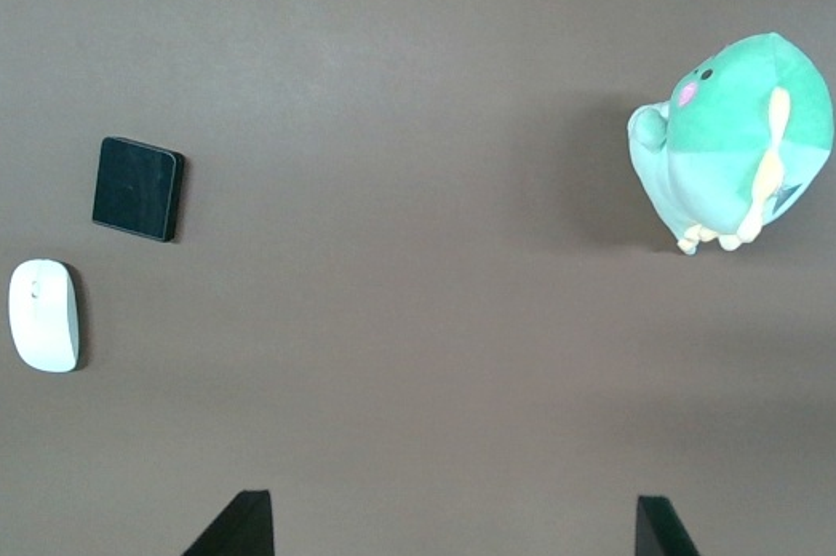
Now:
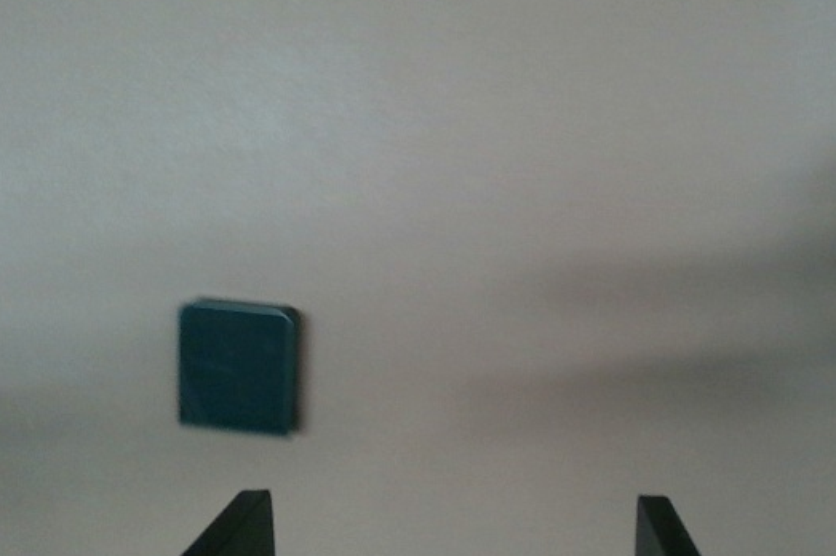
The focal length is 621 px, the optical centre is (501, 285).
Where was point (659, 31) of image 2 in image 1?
[441, 5]
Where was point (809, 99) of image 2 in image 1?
[533, 67]
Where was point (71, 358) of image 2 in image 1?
[25, 164]
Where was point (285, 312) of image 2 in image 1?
[173, 154]
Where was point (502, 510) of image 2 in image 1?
[303, 317]
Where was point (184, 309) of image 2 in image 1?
[105, 139]
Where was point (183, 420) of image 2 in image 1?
[95, 220]
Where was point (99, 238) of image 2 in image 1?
[56, 84]
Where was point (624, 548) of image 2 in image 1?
[382, 357]
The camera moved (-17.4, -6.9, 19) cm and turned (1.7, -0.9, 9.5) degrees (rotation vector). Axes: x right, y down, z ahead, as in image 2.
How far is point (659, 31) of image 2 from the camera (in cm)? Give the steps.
Match in image 1: (441, 5)
Lens distortion: small
Corrected for the turn = (441, 5) rotated by (-1.7, 0.9, -9.5) degrees = (408, 40)
Parallax in x = 408 − 659 = -251 px
Pixels from centre = 408 − 501 = -93 px
Depth = (focal length × move right − pixels from centre × move ahead) / parallax = (621 × (-17.4) − (-93) × 19) / (-251) = (-10805.4 − (-1767)) / (-251) = -9038.4 / (-251) = 36.0 cm
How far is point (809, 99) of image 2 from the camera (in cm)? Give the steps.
Match in image 1: (533, 67)
Lens distortion: small
Corrected for the turn = (533, 67) rotated by (-1.7, 0.9, -9.5) degrees = (508, 84)
Parallax in x = 508 − 809 = -301 px
Pixels from centre = 508 − 501 = 7 px
Depth = (focal length × move right − pixels from centre × move ahead) / parallax = (621 × (-17.4) − 7 × 19) / (-301) = (-10805.4 − 133) / (-301) = -10938.4 / (-301) = 36.3 cm
